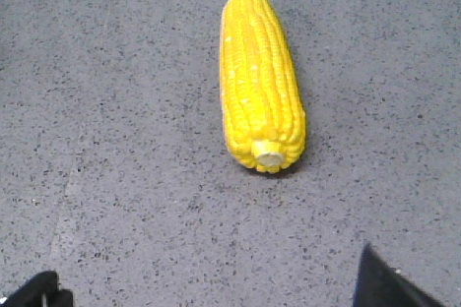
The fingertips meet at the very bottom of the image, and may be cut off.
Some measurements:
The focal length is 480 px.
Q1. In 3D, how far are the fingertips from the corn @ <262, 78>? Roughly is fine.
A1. The gap is 21 centimetres.

